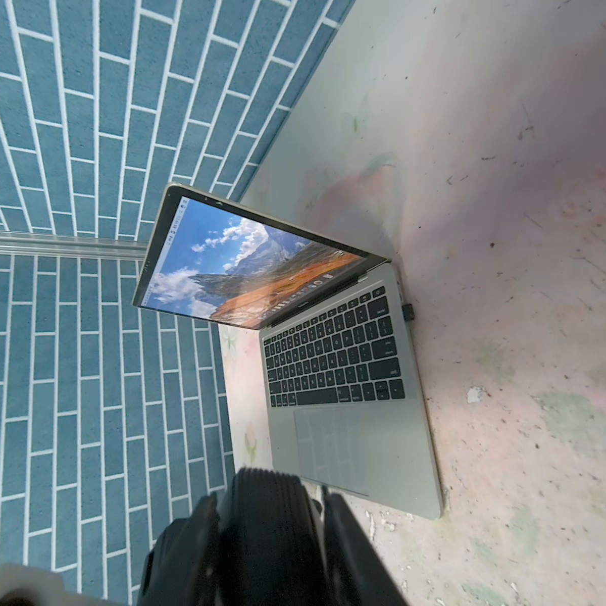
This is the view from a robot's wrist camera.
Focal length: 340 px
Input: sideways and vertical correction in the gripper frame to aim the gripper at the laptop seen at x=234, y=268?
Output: left: 3.3 centimetres, then down: 3.0 centimetres
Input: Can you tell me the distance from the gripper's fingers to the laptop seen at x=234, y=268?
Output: 27.6 centimetres
